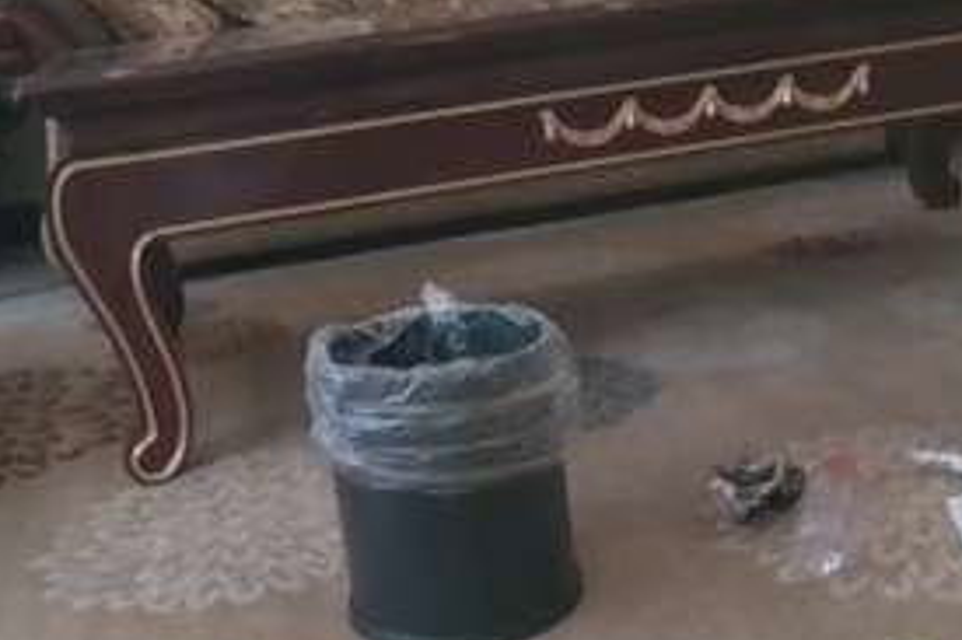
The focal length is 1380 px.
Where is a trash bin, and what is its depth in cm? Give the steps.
Position in the image: (442, 403)
Opposite edges: (336, 475), (560, 468)
Apparent size = sqrt((560 - 336)^2 + (475 - 468)^2) = 224 px
True size: about 19.6 cm
Distance from the camera = focal length * true size / apparent size = 1380 * 19.6 / 224 = 120.8 cm
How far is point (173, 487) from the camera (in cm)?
171.4
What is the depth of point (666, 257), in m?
2.576
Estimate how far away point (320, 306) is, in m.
2.499
